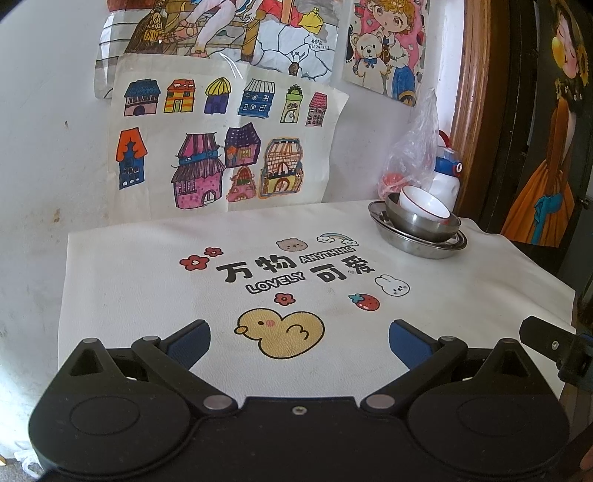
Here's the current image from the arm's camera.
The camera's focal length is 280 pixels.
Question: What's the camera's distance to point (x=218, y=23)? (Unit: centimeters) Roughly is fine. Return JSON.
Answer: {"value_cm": 27}

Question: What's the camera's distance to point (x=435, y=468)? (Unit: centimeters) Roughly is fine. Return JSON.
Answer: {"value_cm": 4}

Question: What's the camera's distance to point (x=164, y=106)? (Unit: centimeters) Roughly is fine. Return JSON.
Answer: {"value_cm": 29}

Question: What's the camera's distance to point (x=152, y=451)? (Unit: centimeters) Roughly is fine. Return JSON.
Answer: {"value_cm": 4}

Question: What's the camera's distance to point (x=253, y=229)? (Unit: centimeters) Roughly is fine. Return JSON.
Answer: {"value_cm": 38}

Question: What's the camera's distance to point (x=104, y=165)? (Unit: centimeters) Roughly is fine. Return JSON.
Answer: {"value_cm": 28}

